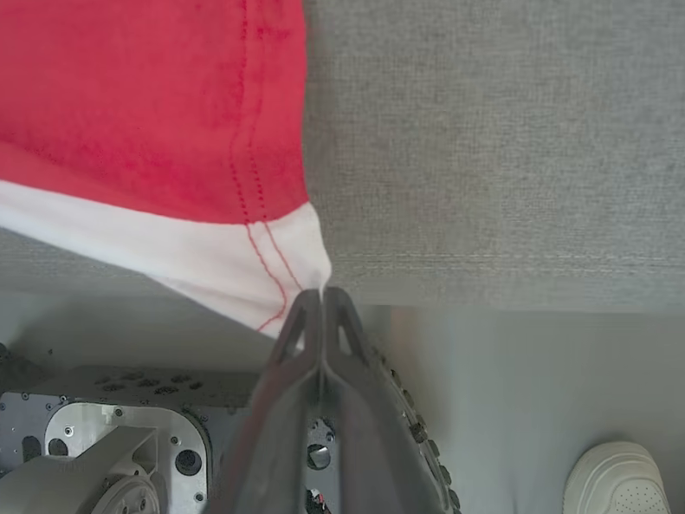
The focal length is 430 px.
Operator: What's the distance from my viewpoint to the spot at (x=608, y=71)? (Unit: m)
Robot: 0.16 m
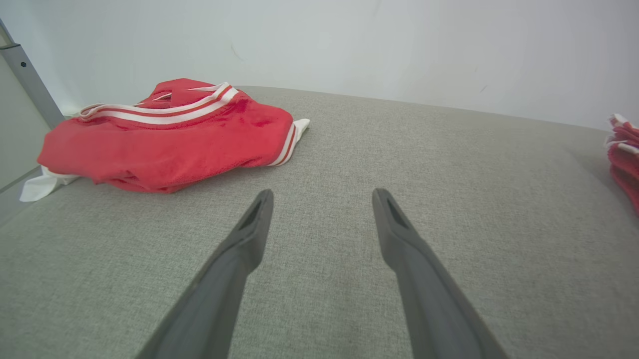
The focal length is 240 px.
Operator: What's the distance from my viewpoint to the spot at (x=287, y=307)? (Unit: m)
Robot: 0.15 m
